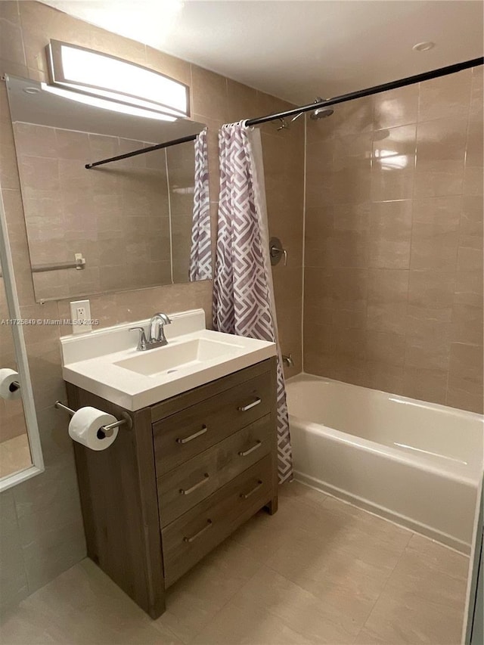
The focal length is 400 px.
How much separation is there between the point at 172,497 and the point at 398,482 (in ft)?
3.57

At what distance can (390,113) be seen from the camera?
232 cm

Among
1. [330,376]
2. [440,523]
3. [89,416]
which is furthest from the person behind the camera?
[330,376]

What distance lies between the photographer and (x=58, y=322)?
5.17 ft

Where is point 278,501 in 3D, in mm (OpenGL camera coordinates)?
(193, -945, -2107)

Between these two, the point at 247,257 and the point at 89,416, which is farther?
the point at 247,257

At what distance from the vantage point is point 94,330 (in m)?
1.69

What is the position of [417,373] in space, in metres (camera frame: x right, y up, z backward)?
(1.10, -0.32, -2.50)

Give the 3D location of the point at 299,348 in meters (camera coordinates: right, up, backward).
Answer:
(0.43, -0.20, -2.98)

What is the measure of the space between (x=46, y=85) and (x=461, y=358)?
2.43 m

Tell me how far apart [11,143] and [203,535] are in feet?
5.38

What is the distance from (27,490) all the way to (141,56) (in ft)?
6.11

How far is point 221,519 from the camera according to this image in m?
1.70

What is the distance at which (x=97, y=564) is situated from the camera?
1750 mm

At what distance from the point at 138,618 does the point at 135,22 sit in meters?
2.30

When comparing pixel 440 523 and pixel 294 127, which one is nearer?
pixel 440 523

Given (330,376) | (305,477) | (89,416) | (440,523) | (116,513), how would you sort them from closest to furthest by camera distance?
(89,416) → (116,513) → (440,523) → (305,477) → (330,376)

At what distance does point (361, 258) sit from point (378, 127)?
0.78 meters

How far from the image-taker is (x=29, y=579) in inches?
63.2

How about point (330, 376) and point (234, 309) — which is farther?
point (330, 376)

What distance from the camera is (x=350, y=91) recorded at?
2379mm

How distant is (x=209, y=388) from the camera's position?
1.53 m

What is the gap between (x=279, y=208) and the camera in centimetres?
260
